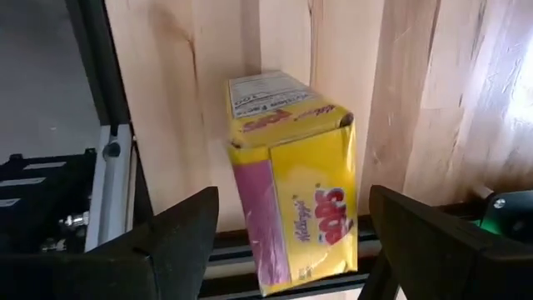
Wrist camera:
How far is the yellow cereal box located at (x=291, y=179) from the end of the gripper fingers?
2.2 cm in a straight line.

